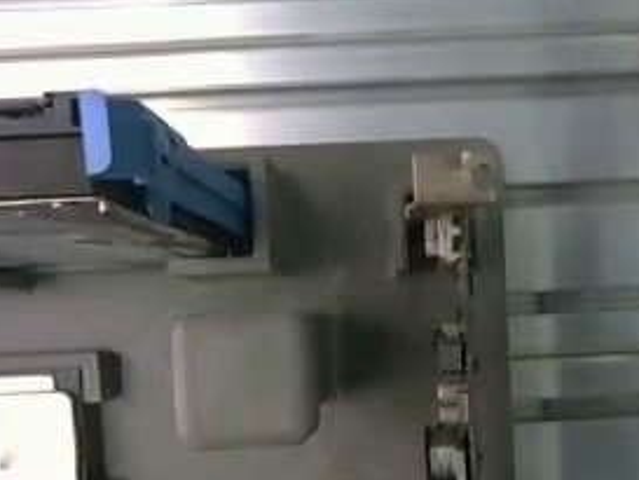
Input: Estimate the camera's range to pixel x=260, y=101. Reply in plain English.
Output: In this image, the depth of pixel x=260, y=101 is roughly 0.353 m.
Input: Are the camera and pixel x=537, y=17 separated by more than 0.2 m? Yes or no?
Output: yes
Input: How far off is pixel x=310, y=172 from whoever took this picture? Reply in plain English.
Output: Pixel x=310, y=172 has a depth from the camera of 0.342 m.
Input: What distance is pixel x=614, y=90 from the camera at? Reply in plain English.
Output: Along the camera's viewing axis, pixel x=614, y=90 is 0.336 m out.
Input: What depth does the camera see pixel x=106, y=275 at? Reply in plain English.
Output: The distance between the lens and pixel x=106, y=275 is 0.346 m.
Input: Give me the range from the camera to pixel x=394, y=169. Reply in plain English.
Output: Looking through the camera, pixel x=394, y=169 is about 0.339 m away.
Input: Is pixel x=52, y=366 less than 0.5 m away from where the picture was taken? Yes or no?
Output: yes
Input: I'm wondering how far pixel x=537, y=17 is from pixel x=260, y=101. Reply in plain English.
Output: The real-world distance between pixel x=260, y=101 and pixel x=537, y=17 is approximately 0.106 m.
